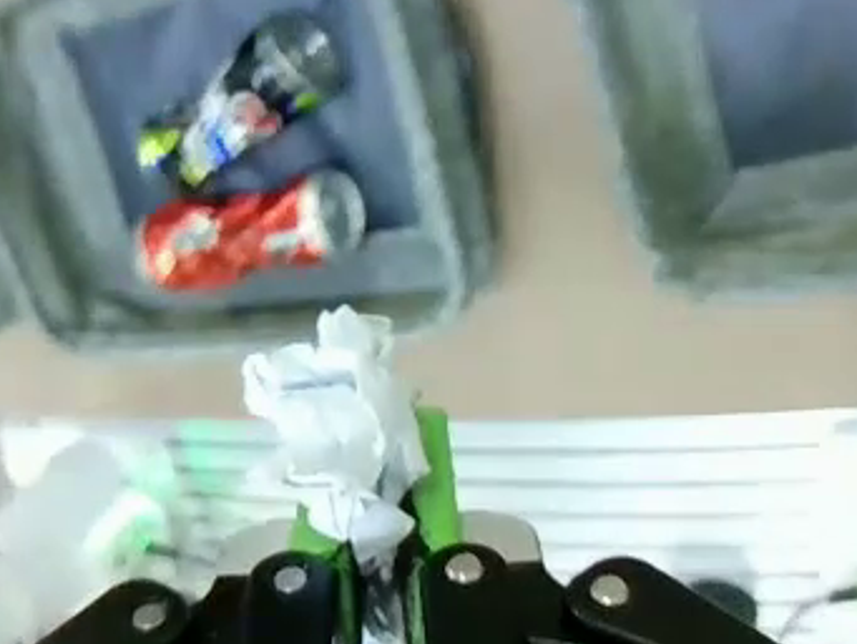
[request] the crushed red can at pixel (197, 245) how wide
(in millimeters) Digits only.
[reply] 41
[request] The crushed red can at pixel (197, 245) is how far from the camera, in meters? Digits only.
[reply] 0.506
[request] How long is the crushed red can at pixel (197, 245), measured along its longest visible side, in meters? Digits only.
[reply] 0.131
